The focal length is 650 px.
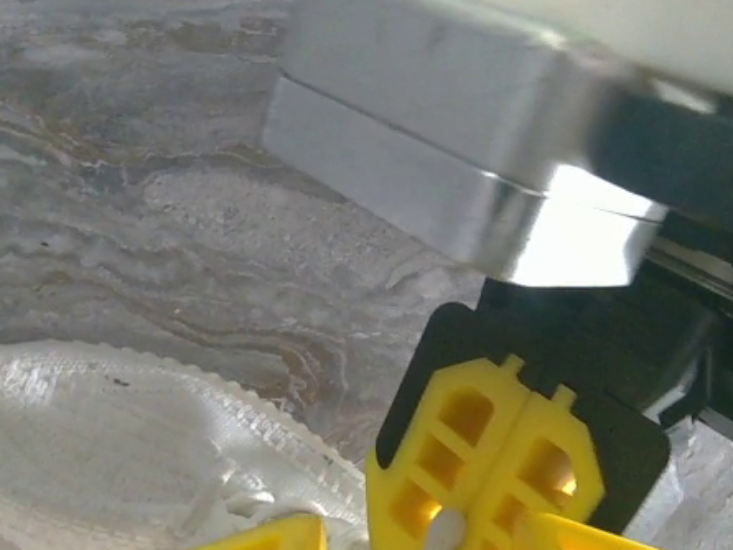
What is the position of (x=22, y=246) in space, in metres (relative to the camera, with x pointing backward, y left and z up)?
(-0.281, 0.144, 0.012)

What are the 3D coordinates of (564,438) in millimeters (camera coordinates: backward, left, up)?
(-110, -35, -29)

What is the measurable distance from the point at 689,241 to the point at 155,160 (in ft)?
0.913

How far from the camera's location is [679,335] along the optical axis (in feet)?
0.341

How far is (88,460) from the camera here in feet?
0.704

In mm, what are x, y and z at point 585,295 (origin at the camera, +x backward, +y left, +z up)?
(-117, -40, -4)

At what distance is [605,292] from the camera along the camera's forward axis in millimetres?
113

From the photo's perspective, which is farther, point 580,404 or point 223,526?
point 223,526

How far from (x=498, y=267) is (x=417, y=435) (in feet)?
0.240

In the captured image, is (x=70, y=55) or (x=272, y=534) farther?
(x=70, y=55)

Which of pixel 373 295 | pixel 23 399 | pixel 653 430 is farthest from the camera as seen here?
pixel 373 295

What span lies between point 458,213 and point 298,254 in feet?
0.866

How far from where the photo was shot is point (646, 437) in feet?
0.333

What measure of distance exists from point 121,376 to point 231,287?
3.17 inches

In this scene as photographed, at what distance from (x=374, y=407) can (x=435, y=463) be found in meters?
0.159

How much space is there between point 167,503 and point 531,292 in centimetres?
14.2

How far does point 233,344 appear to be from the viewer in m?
0.284

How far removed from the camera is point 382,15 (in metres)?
0.069

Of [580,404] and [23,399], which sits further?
[23,399]

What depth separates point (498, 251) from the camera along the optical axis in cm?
6.4

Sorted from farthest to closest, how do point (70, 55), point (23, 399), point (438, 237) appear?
point (70, 55)
point (23, 399)
point (438, 237)

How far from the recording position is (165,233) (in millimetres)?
308

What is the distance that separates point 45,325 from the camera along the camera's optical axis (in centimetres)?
26.4
